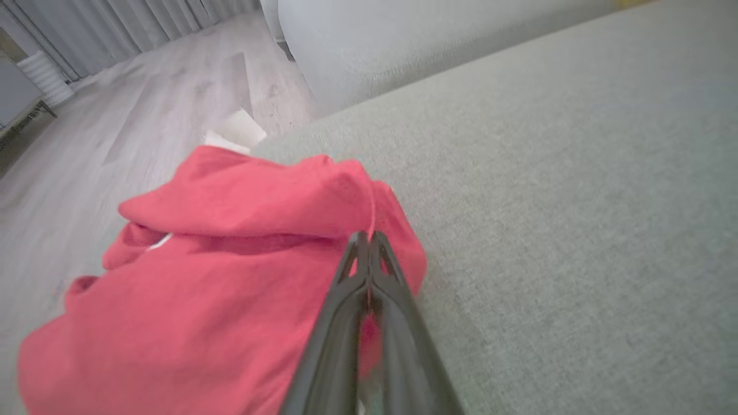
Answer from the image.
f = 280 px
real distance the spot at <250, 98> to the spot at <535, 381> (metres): 1.5
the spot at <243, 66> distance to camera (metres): 1.6
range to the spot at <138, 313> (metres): 0.1
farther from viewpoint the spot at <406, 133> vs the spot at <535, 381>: spot at <406, 133>
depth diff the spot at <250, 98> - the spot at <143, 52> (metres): -1.3
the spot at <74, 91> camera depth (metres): 2.3
